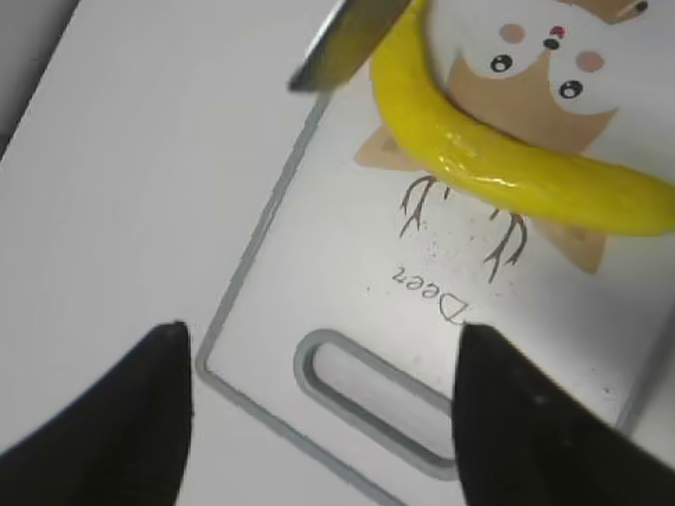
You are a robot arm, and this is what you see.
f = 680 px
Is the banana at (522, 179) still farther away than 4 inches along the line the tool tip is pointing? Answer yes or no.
Yes
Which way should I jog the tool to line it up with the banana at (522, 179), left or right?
right
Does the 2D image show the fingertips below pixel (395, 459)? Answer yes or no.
No
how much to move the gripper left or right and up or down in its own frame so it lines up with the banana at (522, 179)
3.9 inches right, 1.4 inches down
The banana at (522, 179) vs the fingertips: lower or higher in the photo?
Higher
